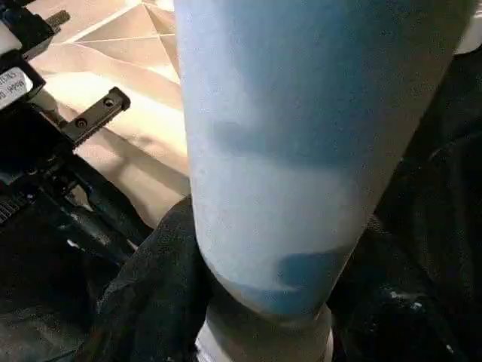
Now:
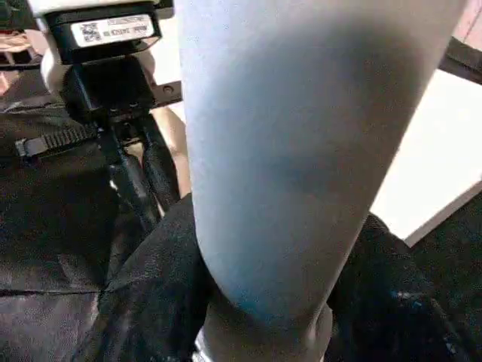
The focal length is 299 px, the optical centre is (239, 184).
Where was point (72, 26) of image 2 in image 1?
out of view
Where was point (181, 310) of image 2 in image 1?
on the gripper
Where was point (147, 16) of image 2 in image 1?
[18, 68]
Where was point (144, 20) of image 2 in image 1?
[16, 75]
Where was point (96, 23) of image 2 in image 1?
out of view
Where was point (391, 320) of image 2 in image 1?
on the gripper
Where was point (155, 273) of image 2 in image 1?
on the gripper
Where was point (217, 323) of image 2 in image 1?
on the gripper
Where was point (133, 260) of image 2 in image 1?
on the gripper
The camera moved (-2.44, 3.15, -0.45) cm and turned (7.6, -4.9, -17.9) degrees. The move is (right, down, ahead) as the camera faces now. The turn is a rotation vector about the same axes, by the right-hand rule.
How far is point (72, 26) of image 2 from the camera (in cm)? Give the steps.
Same point in image 1: out of view, so can't triangulate
Depth by eye ~ 16.3 cm
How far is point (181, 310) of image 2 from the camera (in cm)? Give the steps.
Same point in image 1: it moves with the camera, so can't triangulate
Depth by eye ~ 6.2 cm
